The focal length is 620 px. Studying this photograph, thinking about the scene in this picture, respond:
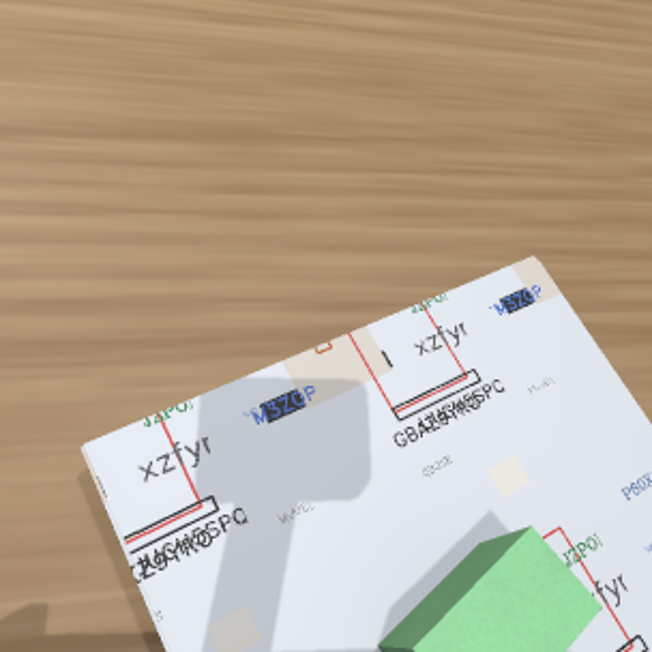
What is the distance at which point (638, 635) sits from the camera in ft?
0.497

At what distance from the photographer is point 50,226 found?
0.644 feet

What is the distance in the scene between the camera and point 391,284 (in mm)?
207

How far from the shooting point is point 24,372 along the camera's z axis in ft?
0.573

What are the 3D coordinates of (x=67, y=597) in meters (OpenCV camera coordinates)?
(-0.063, 0.067, 0.151)

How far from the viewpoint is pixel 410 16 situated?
10.53 inches

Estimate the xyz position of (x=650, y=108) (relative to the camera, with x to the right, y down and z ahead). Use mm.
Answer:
(140, -92, 269)

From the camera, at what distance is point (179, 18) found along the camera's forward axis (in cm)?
24.4

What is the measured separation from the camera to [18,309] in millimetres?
182

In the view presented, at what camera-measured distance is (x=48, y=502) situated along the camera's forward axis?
0.526 feet
